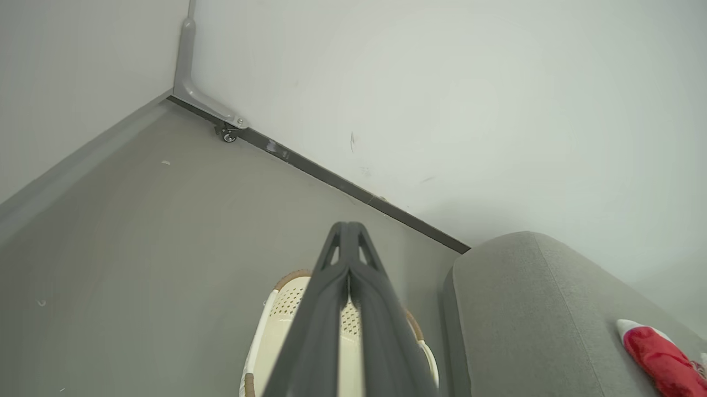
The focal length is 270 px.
Q1. distance from camera to the spot at x=100, y=122? I need it in centimeters.
A1. ~52.0 centimetres

Q2. depth from camera for the spot at x=137, y=74
I need it in centimeters.
A2. ~56.1 centimetres

Q3. Which is farther out, the spot at x=239, y=280 or the spot at x=186, y=151?
A3. the spot at x=186, y=151

Q4. Give the 3D distance separating the spot at x=100, y=122 and the spot at x=508, y=138. I need it in centimeters.
A4. ~97.3 centimetres

Q5. How far is the spot at x=446, y=143 from me, looking through this camera? I need it in centimeters.
A5. ~78.0 centimetres

Q6. Checking: how far is the spot at x=179, y=375 from my camera right now? I need it in centimeters.
A6. ~42.2 centimetres

